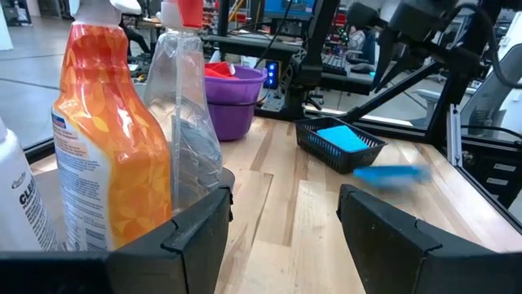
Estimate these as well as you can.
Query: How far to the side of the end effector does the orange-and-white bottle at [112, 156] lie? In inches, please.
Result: 4.6 to the left
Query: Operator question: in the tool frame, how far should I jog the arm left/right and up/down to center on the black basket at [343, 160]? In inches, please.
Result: 5.1 to the right and 4.7 down
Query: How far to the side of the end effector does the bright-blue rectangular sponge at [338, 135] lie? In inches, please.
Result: 5.5 to the right
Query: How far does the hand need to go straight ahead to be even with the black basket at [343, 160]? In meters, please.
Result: 0.333
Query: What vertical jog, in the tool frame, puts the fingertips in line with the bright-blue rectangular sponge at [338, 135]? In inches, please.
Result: 3.9 down
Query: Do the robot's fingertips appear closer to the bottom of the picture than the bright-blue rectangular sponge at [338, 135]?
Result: Yes.
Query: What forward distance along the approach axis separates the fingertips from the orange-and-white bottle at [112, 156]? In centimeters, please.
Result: 7.7
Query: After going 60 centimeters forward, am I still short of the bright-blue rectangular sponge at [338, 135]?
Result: No.
